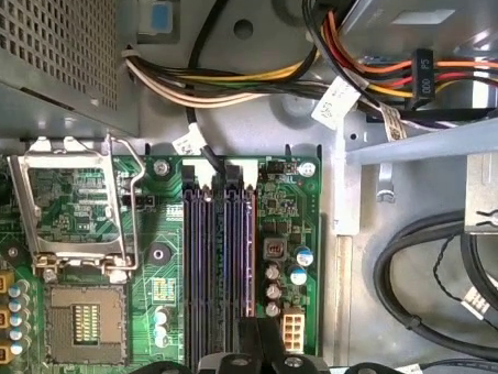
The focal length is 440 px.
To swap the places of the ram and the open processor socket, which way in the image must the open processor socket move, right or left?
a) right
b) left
a
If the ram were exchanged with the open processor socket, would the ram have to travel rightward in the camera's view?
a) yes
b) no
b
